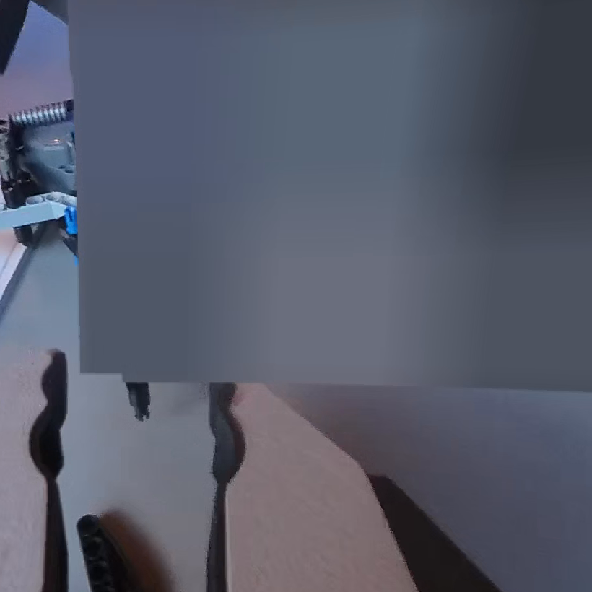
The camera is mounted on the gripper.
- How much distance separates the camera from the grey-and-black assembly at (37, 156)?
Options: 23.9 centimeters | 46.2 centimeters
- 23.9 centimeters
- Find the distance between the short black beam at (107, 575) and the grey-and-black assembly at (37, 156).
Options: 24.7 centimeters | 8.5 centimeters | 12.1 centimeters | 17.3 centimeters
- 17.3 centimeters
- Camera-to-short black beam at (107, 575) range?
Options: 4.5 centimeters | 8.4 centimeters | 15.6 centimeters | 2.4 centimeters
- 15.6 centimeters
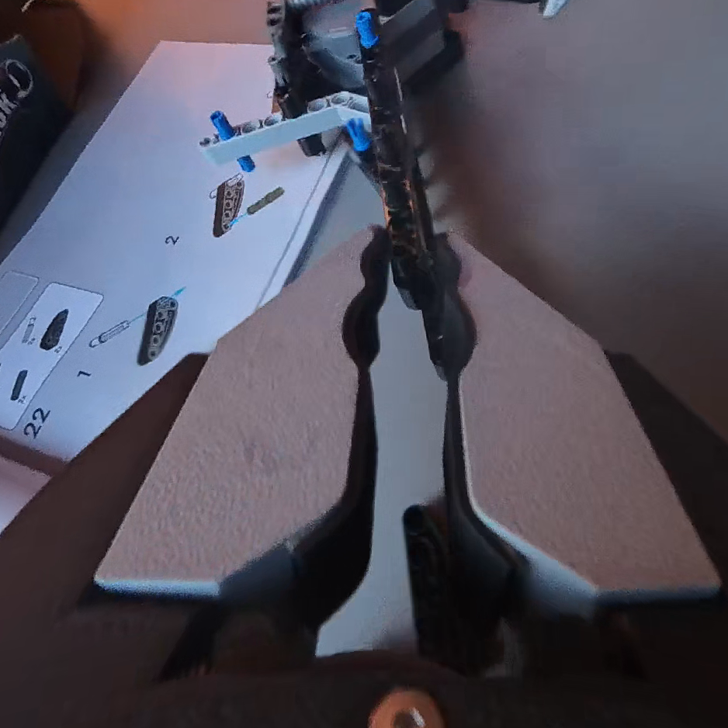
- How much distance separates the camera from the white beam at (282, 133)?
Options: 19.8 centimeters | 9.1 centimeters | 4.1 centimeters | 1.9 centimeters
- 19.8 centimeters
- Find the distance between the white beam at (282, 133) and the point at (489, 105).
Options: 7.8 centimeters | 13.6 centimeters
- 7.8 centimeters
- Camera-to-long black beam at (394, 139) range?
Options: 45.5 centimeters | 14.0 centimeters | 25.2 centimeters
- 14.0 centimeters
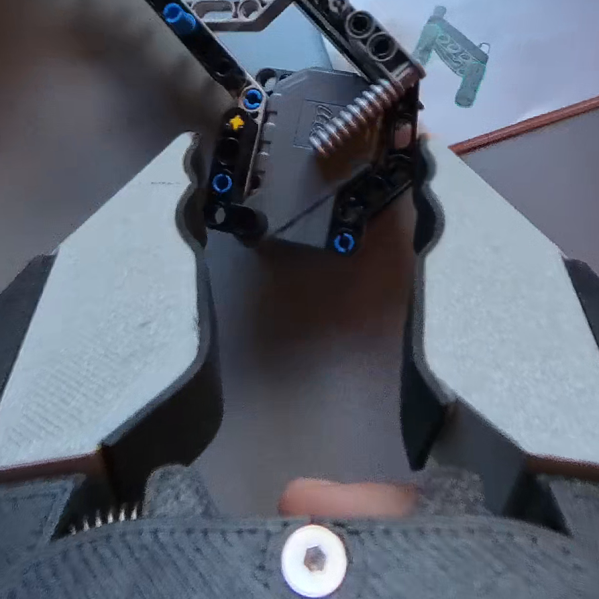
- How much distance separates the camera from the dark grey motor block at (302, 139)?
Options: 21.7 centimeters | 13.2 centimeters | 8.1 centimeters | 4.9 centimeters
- 13.2 centimeters
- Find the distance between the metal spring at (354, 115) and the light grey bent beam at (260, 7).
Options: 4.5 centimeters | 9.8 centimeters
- 4.5 centimeters
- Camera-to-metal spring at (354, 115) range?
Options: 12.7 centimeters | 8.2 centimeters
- 12.7 centimeters
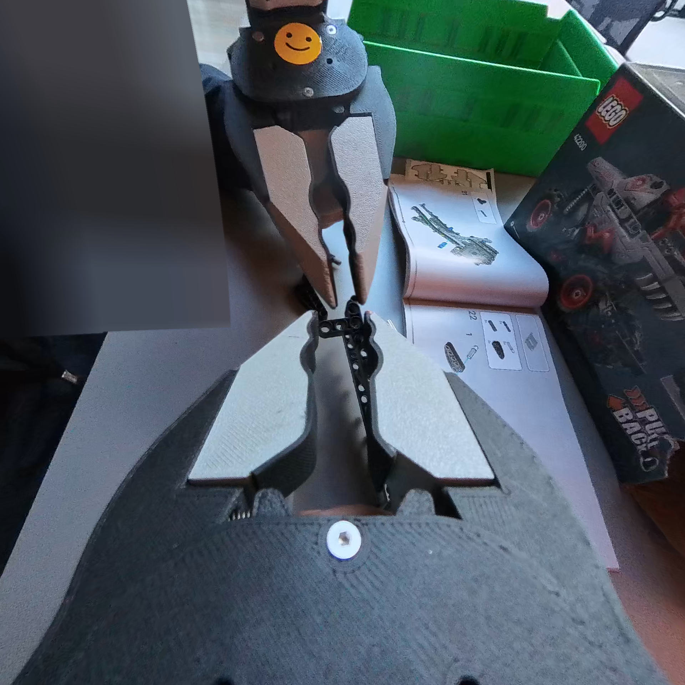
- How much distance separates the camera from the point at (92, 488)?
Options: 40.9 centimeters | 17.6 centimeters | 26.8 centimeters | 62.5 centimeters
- 17.6 centimeters
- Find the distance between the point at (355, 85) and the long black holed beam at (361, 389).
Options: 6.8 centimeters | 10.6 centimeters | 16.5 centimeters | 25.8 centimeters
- 16.5 centimeters
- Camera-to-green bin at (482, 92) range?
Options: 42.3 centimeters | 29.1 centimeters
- 29.1 centimeters
